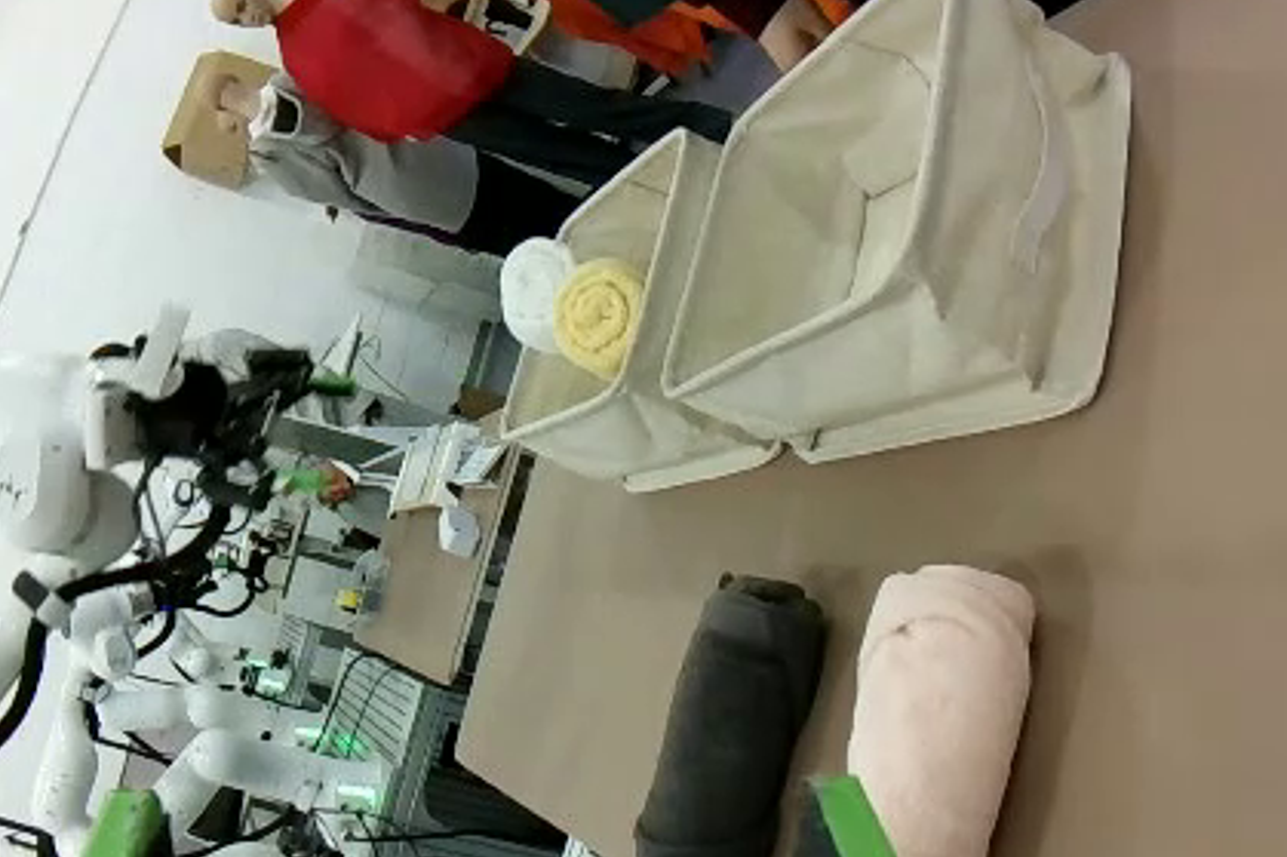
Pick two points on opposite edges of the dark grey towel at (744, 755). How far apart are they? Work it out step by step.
True span ~ 7.6 cm
Edge pixels: (667, 734), (789, 768)
Span in pixels = sqrt((789 - 667)**2 + (768 - 734)**2) = 127 px
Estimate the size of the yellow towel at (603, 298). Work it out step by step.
True span ~ 7.8 cm
Edge pixels: (578, 363), (617, 262)
Span in pixels = sqrt((617 - 578)**2 + (363 - 262)**2) = 108 px
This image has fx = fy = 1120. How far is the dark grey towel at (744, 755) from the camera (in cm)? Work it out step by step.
Distance from the camera = focal length * true span / span in pixels = 1120 * 7.6 / 127 = 67.0 cm
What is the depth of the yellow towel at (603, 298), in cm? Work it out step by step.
Distance from the camera = focal length * true span / span in pixels = 1120 * 7.8 / 108 = 80.9 cm
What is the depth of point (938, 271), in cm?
46.8
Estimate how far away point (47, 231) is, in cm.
434.4
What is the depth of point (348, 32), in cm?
298.7
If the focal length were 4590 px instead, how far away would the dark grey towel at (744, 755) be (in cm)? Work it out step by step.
Distance from the camera = focal length * true span / span in pixels = 4590 * 7.6 / 127 = 274.7 cm
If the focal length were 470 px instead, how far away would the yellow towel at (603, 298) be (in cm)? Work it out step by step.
Distance from the camera = focal length * true span / span in pixels = 470 * 7.8 / 108 = 33.9 cm
